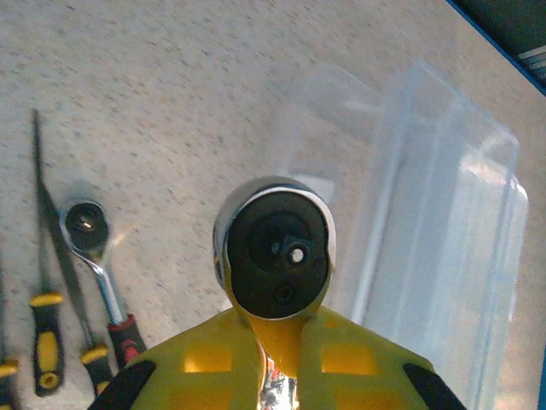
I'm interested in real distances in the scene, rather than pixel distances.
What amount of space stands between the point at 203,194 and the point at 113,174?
0.211 ft

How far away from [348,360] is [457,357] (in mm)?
472

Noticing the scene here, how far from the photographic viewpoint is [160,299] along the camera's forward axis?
9.54 inches

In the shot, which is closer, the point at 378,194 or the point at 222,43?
the point at 222,43

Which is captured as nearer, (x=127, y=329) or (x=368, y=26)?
(x=127, y=329)

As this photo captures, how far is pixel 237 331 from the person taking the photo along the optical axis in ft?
0.246

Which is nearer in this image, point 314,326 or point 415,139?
point 314,326

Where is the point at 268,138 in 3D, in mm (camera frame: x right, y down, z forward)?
(-4, -56, 284)

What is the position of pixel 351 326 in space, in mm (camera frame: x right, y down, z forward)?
(18, 28, 77)

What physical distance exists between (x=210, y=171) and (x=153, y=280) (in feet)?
0.299

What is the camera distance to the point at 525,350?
54.6 cm

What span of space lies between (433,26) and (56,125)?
1.363 ft

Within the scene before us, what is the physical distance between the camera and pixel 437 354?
0.419 m

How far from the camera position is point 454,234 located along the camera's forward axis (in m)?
0.430

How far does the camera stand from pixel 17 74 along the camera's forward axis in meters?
0.196

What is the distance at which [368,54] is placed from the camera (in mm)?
342

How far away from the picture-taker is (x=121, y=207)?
22.7cm

